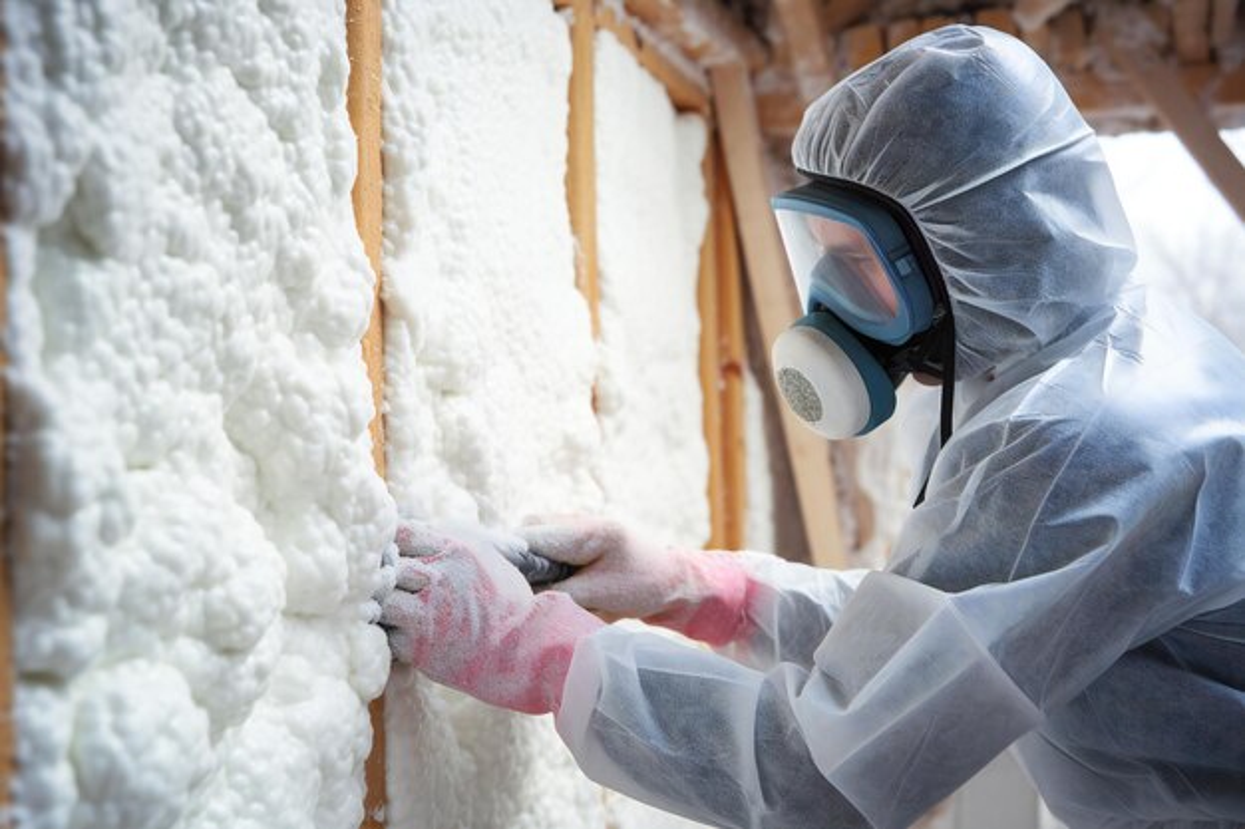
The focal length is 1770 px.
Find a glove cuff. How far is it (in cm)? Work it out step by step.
Pixel: (555, 647)
Opposite edges: (541, 712), (565, 595)
Size in pixels = √((565 − 541)² + (712 − 595)²) = 119 px
Physical size ≈ 10.0 cm
Distance from the camera = focal length × physical size ÷ size in pixels = 1770 × 10.0 ÷ 119 = 148.7 cm
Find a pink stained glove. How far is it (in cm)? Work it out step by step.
Pixel: (647, 579)
Opposite edges: (518, 531), (746, 613)
Size in pixels = √((746 − 518)² + (613 − 531)²) = 242 px
Physical size ≈ 23.2 cm
Distance from the camera = focal length × physical size ÷ size in pixels = 1770 × 23.2 ÷ 242 = 169.7 cm
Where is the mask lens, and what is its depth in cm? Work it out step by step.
Pixel: (840, 265)
Opposite edges: (776, 211), (893, 317)
Size in pixels = √((893 − 776)² + (317 − 211)²) = 158 px
Physical size ≈ 14.1 cm
Distance from the camera = focal length × physical size ÷ size in pixels = 1770 × 14.1 ÷ 158 = 158.0 cm
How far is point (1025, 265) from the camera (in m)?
1.514
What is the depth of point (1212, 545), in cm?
143.3
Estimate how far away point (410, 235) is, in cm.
152.4
